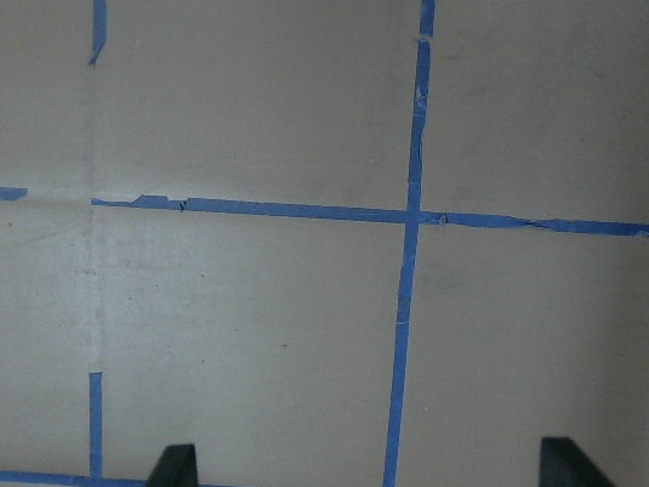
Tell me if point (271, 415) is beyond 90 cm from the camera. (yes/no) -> No.
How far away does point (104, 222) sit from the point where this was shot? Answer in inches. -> Approx. 17.5 in.
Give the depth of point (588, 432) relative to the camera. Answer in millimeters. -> Approx. 460 mm.
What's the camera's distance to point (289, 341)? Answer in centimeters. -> Approx. 45.5 cm.
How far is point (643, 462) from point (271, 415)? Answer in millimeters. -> Approx. 310 mm.
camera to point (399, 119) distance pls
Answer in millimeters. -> Approx. 430 mm.
